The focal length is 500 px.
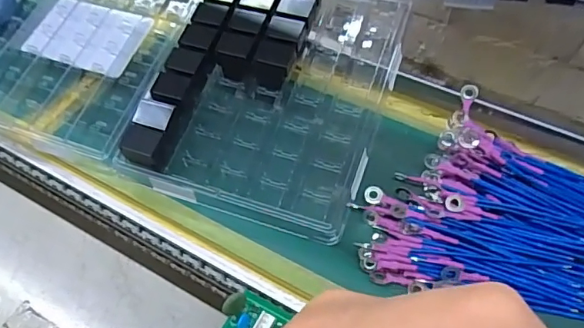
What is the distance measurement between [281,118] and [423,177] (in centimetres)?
11.4

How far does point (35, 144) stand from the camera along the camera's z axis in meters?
0.383

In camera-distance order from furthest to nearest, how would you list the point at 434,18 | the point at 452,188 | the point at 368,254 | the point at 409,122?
the point at 434,18 → the point at 409,122 → the point at 452,188 → the point at 368,254

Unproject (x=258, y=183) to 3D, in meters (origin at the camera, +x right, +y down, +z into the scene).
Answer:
(-0.025, 0.015, 0.367)

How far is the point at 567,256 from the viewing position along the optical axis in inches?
12.93

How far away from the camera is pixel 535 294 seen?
314mm

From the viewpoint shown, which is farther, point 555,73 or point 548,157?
point 555,73

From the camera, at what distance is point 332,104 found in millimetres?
389

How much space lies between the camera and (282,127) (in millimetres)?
383

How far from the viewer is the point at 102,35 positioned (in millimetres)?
436

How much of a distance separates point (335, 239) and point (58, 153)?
220 mm

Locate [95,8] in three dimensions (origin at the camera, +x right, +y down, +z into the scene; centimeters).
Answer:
(-17.9, -14.1, 45.6)

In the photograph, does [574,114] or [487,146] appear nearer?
[487,146]

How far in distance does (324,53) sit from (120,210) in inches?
7.99

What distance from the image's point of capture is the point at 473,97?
0.381 metres

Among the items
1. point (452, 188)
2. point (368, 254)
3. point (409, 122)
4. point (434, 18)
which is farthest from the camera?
point (434, 18)

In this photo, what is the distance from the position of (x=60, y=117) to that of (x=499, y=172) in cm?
34.4

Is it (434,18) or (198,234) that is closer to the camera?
(198,234)

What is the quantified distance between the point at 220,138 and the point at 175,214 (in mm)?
68

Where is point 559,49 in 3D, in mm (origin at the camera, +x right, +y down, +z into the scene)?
(220, -94, 429)

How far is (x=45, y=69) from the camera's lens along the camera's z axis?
0.424 metres

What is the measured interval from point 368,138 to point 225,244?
131mm

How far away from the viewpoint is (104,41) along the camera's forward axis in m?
0.434
